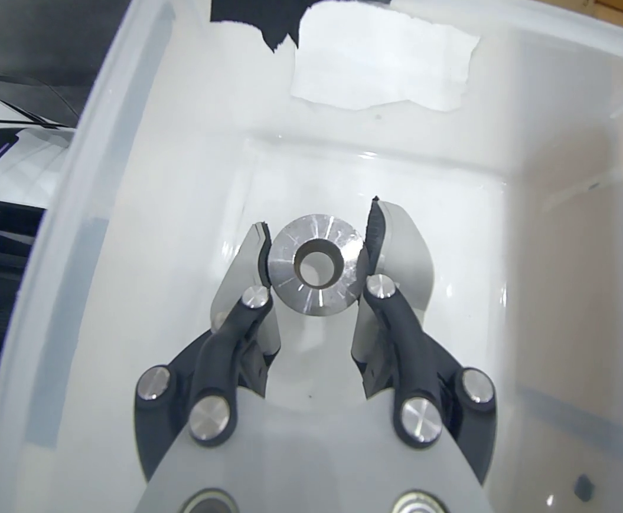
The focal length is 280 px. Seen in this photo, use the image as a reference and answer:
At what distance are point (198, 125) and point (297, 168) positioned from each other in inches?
2.39

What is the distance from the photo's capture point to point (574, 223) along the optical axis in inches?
4.74

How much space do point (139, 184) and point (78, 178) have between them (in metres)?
0.026

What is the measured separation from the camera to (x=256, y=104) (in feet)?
0.492

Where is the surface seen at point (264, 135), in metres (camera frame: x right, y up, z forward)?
(-0.031, 0.076, 0.173)

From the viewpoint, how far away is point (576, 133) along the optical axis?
0.380 feet

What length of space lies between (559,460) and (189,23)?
23.4cm

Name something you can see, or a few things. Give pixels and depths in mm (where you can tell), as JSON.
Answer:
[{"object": "white label", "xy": [379, 61], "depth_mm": 105}, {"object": "clear tub", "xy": [549, 25]}, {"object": "metal ring", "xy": [315, 269]}]

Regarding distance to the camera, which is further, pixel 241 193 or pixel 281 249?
pixel 241 193

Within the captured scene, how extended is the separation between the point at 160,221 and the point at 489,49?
0.488ft

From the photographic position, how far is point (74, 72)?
0.292 metres

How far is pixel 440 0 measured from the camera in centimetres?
7.7

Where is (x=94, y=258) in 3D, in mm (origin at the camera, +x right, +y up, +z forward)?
(-62, -1, 83)

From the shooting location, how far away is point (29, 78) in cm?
29.2

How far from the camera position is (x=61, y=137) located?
441 mm

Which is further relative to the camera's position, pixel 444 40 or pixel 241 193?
pixel 241 193

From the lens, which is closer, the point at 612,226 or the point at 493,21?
the point at 493,21

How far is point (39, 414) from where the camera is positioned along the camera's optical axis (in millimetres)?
72
